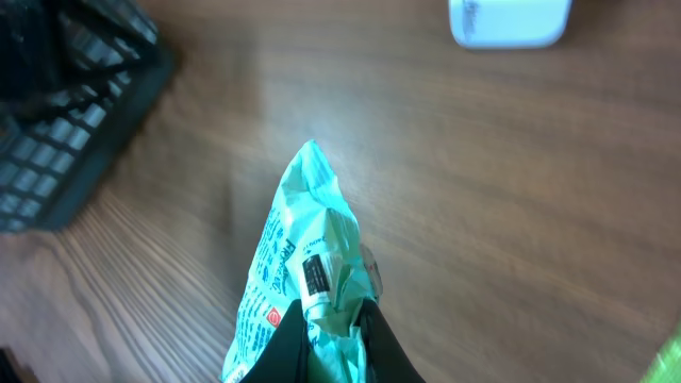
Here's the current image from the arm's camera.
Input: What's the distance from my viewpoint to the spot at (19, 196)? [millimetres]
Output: Roughly 417 millimetres.
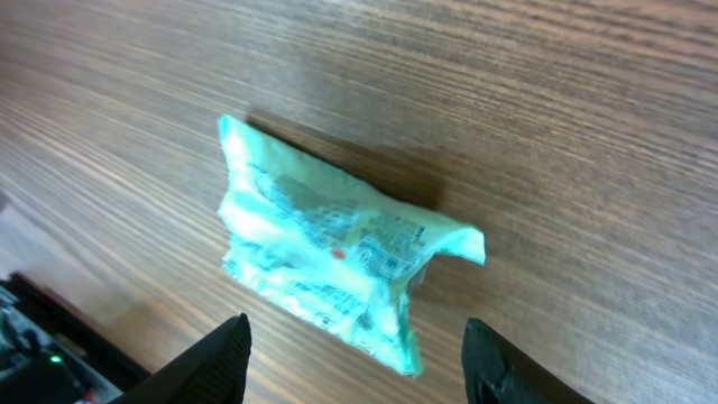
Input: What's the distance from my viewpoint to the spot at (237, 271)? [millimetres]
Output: Roughly 175 millimetres.
